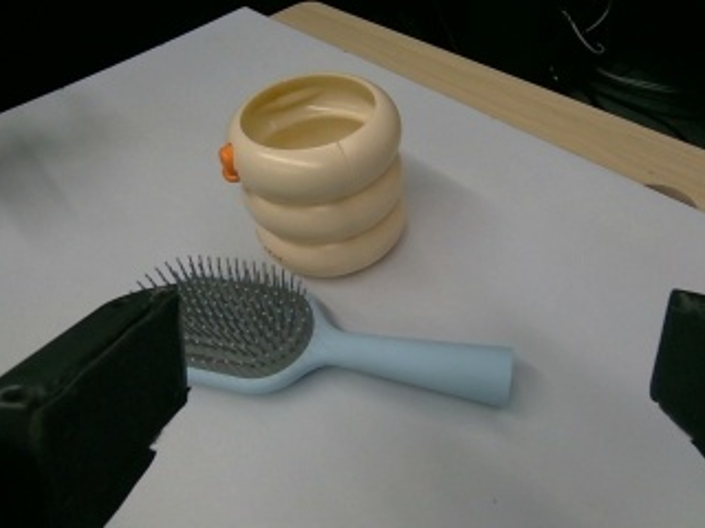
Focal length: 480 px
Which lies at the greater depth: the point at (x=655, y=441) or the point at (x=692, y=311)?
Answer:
the point at (x=655, y=441)
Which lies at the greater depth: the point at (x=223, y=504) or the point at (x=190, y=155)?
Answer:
the point at (x=190, y=155)
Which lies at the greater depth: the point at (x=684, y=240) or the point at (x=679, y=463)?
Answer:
the point at (x=684, y=240)
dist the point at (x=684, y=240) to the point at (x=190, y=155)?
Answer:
39.2 centimetres
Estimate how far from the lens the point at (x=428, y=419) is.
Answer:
25.2 centimetres
